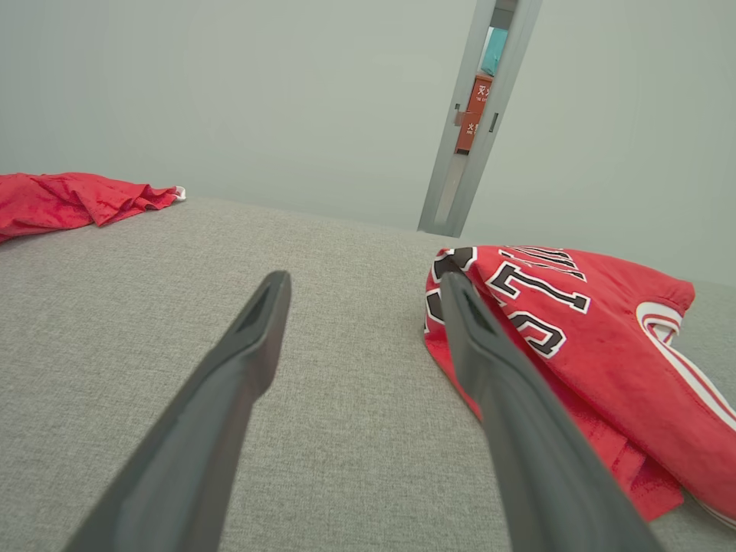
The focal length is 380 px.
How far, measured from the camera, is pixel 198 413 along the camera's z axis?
0.207 feet

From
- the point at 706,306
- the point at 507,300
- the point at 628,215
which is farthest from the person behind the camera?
the point at 628,215

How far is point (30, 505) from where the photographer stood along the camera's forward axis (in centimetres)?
16.2

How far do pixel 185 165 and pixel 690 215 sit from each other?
1.08 m

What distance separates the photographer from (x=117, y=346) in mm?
238

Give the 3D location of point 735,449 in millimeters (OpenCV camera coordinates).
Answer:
(210, 100, 212)

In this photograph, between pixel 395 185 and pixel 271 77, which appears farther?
pixel 395 185

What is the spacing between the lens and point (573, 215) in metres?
0.81

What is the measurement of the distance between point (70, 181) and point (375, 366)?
356 millimetres

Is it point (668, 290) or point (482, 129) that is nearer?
point (668, 290)

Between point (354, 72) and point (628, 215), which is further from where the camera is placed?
point (628, 215)

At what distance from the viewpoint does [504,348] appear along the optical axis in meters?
0.08

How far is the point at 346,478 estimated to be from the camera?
201 millimetres

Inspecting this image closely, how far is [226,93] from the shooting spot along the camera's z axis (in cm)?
65.8

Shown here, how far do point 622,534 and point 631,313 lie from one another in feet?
0.94

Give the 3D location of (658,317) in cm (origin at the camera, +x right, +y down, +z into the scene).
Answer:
(25.0, 3.5, 32.5)

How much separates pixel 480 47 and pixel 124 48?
62.4cm

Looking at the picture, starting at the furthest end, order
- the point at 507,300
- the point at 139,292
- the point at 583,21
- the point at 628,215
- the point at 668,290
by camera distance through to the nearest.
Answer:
1. the point at 628,215
2. the point at 583,21
3. the point at 668,290
4. the point at 139,292
5. the point at 507,300

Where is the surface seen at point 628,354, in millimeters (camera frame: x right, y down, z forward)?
(161, 49, 234)

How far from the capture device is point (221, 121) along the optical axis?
68.4cm

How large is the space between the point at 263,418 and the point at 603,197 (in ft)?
2.73

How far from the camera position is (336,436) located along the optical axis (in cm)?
21.8

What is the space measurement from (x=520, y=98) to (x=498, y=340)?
0.73m
